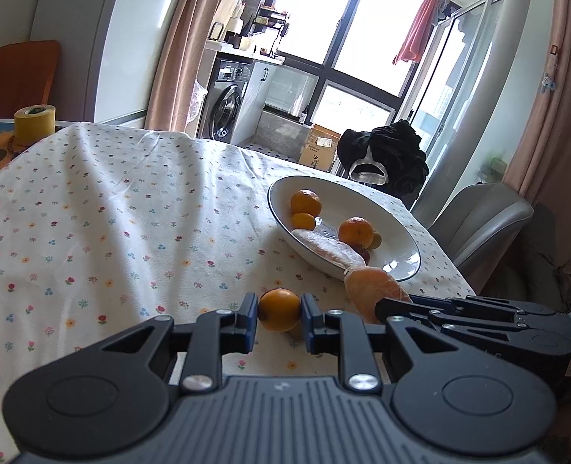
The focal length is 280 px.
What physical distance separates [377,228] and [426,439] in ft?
1.24

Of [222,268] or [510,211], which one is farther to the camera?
[510,211]

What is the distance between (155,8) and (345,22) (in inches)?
83.85

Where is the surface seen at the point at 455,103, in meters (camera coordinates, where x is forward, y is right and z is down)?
(1.277, 0.970, -0.730)

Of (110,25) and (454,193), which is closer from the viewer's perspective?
(110,25)

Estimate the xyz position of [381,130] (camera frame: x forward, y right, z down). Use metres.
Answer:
(1.241, 0.462, -0.484)

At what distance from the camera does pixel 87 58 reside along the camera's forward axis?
62.3 cm

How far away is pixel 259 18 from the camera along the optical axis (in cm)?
217.6

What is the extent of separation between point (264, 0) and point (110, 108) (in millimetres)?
2340

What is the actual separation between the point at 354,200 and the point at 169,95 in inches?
40.32

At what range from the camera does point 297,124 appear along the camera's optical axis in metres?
2.72

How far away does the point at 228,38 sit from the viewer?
1.69m

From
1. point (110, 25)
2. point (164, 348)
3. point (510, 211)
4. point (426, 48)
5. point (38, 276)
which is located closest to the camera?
point (164, 348)

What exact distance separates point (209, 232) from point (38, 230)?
0.18 meters

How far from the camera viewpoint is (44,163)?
10.49 inches

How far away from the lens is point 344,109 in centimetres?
267.3

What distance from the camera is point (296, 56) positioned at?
2.43 metres

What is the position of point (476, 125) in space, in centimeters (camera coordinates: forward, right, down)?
(103.6, 89.9, -49.9)

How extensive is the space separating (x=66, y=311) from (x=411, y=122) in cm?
234.1

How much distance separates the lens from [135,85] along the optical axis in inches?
34.52

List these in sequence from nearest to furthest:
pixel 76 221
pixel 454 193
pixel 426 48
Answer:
1. pixel 76 221
2. pixel 454 193
3. pixel 426 48

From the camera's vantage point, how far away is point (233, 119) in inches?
78.50

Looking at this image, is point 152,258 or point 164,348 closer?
point 164,348
